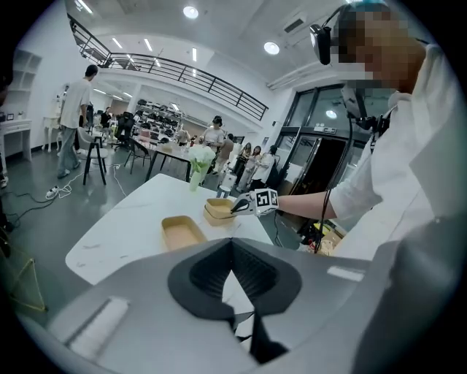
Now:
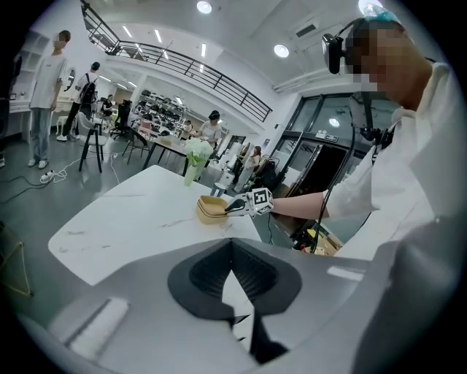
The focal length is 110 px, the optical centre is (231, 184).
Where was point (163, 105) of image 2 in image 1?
[159, 113]
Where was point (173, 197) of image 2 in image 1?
[181, 203]
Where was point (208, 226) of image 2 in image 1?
[216, 227]
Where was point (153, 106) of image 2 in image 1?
[150, 114]
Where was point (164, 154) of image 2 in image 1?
[166, 161]
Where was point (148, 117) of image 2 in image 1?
[146, 126]
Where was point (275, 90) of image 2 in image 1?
[269, 88]
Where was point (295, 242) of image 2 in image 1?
[303, 237]
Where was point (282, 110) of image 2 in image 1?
[278, 107]
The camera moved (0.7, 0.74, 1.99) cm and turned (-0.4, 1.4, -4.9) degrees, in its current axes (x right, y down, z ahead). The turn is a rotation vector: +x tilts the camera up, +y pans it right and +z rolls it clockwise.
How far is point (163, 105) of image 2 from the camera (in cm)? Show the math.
In image 1: (159, 113)
Lens distortion: too large to triangulate
Depth by eye ≈ 308.0 cm
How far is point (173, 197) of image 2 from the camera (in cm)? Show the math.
In image 1: (181, 203)
Lens distortion: too large to triangulate
Depth by eye ≈ 47.7 cm
